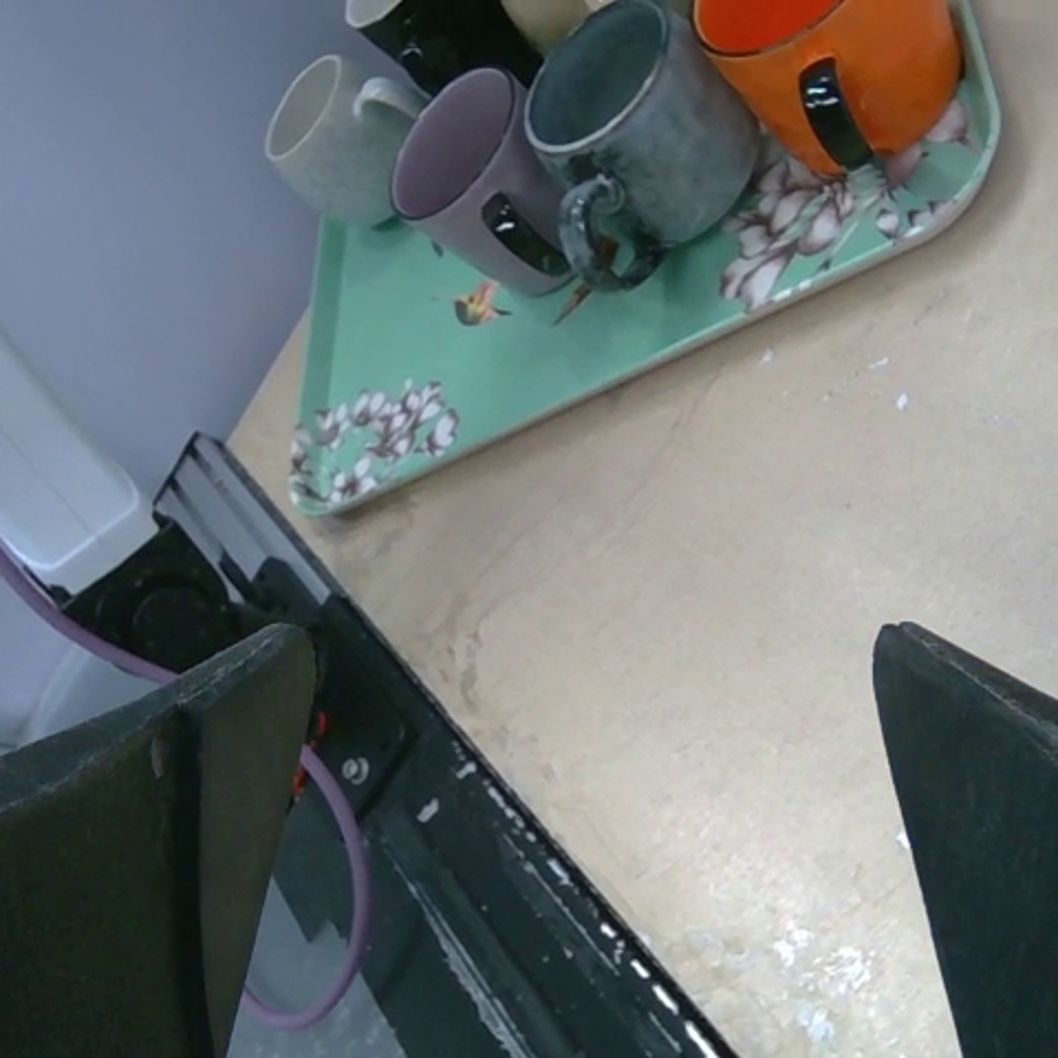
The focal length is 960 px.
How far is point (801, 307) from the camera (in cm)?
42.4
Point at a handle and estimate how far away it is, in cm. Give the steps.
Pixel: (821, 89)
Opposite edges: (811, 66), (853, 167)
Size in pixels = √((853 - 811)² + (167 - 66)²) = 109 px
Actual size ≈ 4.0 cm
Distance from the camera = focal length · actual size / size in pixels = 960 · 4.0 / 109 = 35.2 cm
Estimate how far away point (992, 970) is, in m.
0.105
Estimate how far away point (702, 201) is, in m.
0.433
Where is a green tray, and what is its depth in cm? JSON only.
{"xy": [444, 358], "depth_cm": 57.2}
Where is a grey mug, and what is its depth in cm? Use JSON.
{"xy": [477, 192], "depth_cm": 45.3}
